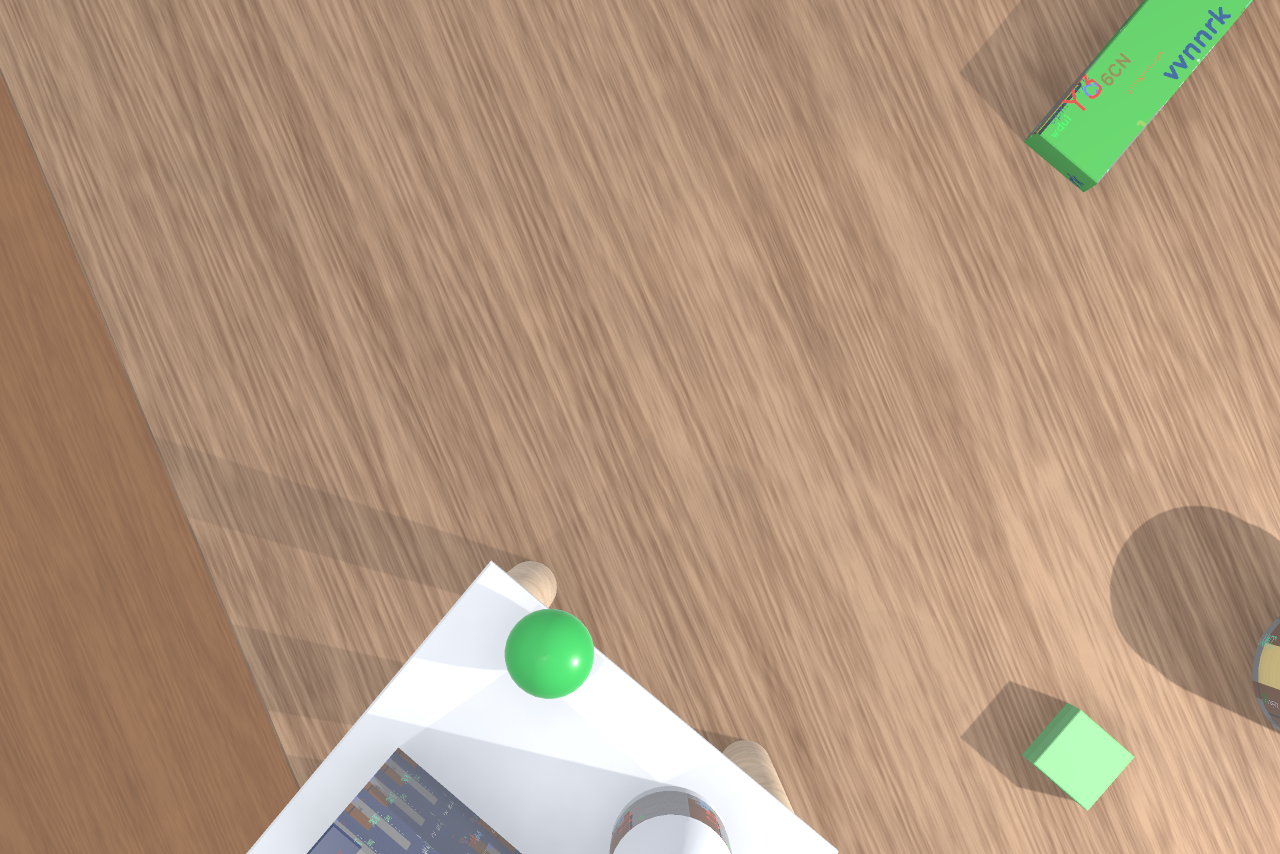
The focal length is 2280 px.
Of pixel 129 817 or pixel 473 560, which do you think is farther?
pixel 129 817

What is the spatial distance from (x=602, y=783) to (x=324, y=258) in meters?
0.417

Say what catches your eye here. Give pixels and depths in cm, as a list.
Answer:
- block [1078,756]: 122.5 cm

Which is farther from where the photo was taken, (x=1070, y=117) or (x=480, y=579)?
(x=1070, y=117)

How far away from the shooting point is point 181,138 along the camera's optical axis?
1269mm

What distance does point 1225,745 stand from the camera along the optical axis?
4.145 ft

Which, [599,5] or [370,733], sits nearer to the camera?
[370,733]

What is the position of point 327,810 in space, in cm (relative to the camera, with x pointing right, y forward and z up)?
(-13.3, 97.1, -16.4)

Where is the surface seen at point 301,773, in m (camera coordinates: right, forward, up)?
(-0.188, 1.263, -0.192)

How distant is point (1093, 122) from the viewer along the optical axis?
48.38 inches

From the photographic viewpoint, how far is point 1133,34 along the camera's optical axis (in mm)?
1230

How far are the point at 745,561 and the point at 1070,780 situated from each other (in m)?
0.212

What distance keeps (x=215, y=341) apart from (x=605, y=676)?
40.0 cm

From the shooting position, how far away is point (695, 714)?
126.4cm

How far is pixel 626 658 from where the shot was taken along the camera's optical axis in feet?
4.148

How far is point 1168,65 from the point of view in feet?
4.034

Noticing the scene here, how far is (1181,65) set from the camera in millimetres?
1229

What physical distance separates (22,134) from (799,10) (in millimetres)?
1078
